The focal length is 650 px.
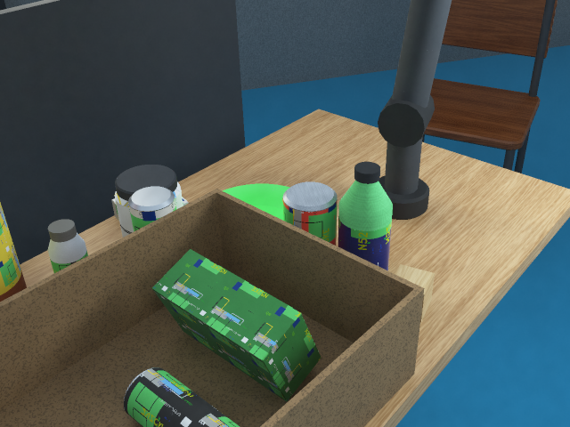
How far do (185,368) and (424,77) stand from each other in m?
0.472

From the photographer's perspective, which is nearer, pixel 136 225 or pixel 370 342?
pixel 370 342

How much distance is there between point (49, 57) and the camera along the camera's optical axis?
1.068m

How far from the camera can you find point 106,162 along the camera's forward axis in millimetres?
1226

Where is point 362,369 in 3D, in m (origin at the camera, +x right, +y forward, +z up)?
(0.070, 0.591, -0.143)

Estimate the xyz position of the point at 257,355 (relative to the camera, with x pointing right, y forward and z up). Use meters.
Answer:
(-0.025, 0.609, -0.133)

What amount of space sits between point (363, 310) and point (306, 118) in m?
0.630

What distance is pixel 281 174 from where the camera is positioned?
1.076 metres

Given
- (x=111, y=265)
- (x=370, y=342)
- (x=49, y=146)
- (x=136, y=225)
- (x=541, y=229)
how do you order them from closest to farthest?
(x=370, y=342) → (x=111, y=265) → (x=136, y=225) → (x=541, y=229) → (x=49, y=146)

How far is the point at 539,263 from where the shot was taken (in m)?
2.156

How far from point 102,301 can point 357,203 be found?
304 mm

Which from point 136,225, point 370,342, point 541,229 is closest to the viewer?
point 370,342

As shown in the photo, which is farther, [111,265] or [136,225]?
[136,225]

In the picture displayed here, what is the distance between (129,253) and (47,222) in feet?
1.670

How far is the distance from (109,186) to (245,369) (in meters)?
0.669

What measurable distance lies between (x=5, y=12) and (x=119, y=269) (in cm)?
50.3

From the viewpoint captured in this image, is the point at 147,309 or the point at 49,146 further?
the point at 49,146

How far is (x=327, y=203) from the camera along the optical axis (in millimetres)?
769

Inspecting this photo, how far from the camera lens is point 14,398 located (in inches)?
26.91

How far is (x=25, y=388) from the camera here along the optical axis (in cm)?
68.9

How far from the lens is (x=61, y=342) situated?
2.305ft

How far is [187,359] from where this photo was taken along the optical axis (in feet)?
2.381

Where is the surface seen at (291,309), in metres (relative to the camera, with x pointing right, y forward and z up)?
(0.007, 0.633, -0.093)
